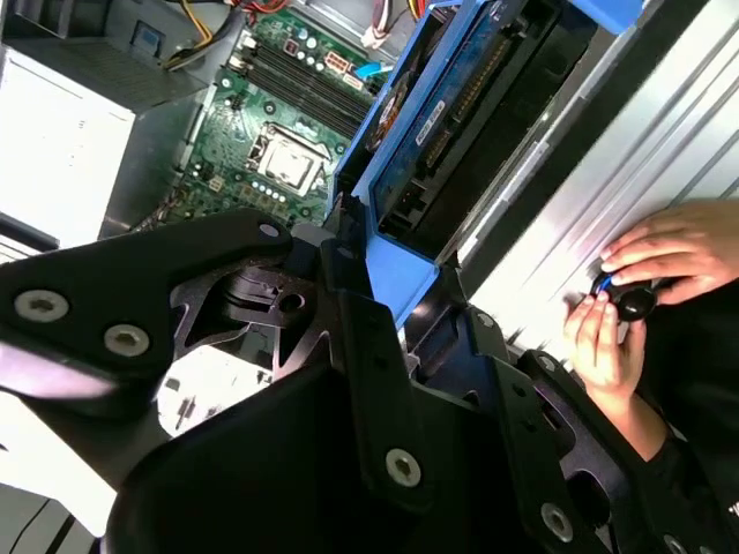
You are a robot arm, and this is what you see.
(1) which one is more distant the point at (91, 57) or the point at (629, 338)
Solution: point at (629, 338)
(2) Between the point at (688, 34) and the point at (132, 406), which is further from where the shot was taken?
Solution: point at (688, 34)
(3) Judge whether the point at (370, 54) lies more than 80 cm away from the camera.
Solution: nope
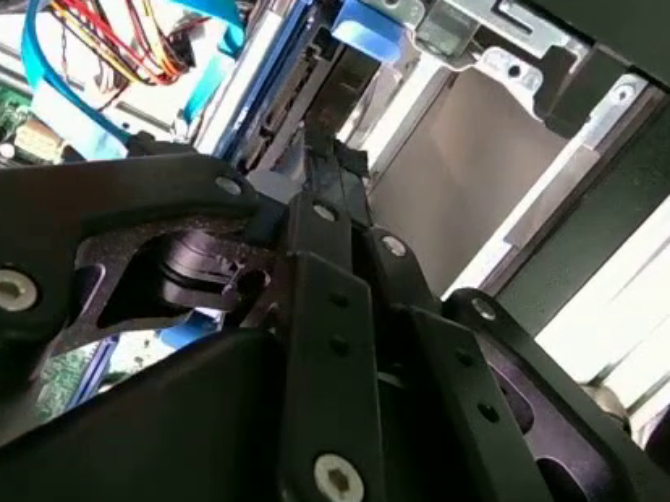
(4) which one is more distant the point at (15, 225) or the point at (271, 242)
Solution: point at (271, 242)
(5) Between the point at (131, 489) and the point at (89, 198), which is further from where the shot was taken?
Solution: point at (89, 198)
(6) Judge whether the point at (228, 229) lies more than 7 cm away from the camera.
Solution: yep
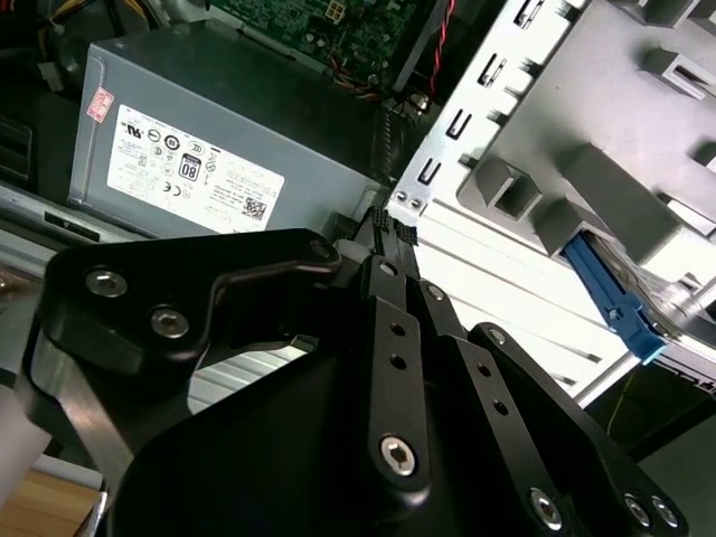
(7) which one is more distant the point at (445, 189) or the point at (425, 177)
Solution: point at (445, 189)
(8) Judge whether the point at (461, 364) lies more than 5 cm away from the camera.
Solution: yep
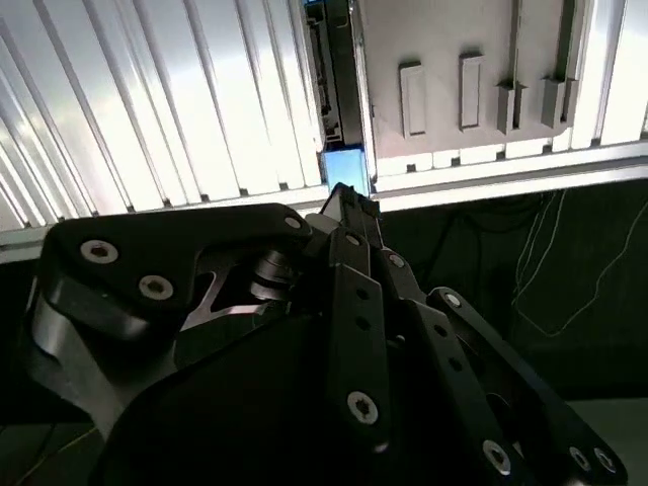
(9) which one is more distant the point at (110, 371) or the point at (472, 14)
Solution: point at (472, 14)
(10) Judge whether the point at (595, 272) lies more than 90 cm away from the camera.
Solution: yep
